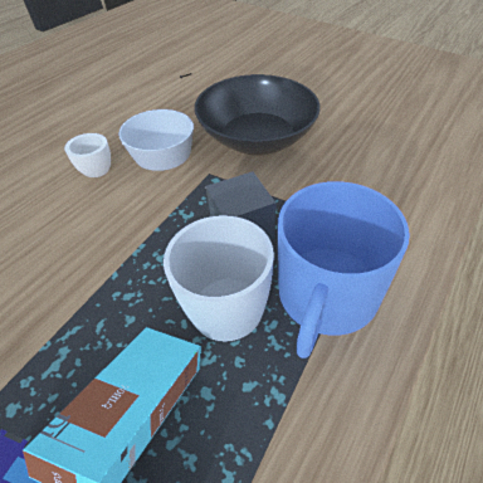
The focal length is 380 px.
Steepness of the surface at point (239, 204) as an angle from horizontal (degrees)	0
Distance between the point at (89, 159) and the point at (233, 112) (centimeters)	20
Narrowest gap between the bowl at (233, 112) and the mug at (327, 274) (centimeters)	13
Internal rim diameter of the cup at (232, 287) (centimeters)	7
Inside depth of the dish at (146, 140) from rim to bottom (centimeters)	3
